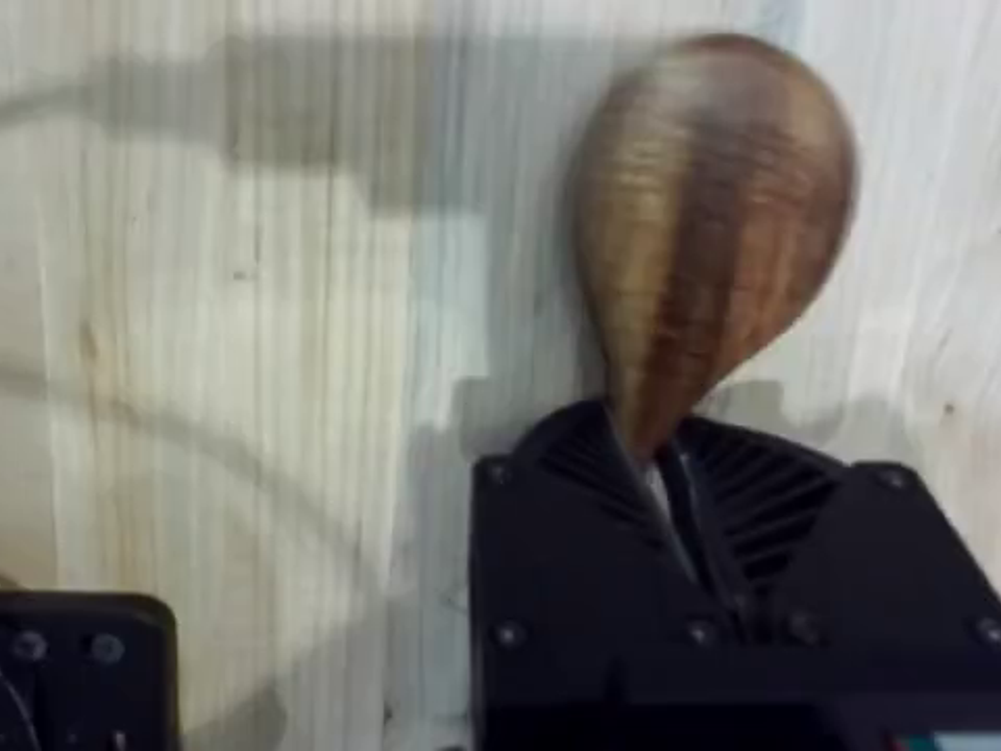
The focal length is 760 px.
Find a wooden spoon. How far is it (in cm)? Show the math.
Pixel: (714, 186)
Edges: (592, 310), (824, 88)
Apparent size = √((824 - 592)² + (310 - 88)²) = 321 px
True size ≈ 7.1 cm
Depth = focal length × true size / apparent size = 760 × 7.1 / 321 = 16.8 cm
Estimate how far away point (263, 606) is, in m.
0.210
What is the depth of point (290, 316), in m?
0.193
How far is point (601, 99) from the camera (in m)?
0.187
